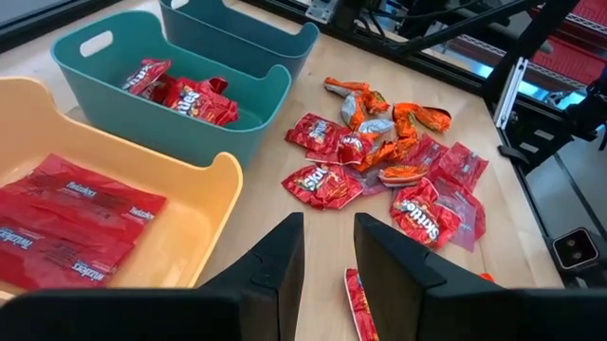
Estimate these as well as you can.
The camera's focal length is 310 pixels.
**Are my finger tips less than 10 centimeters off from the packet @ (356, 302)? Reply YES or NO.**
NO

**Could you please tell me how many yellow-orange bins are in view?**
There is one yellow-orange bin.

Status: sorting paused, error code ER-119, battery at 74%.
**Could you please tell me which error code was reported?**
ER-119

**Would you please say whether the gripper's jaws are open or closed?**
The gripper's jaws are open.

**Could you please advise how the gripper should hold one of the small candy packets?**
Gently, without crushing it

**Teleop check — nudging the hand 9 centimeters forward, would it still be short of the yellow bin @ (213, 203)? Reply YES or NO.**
YES

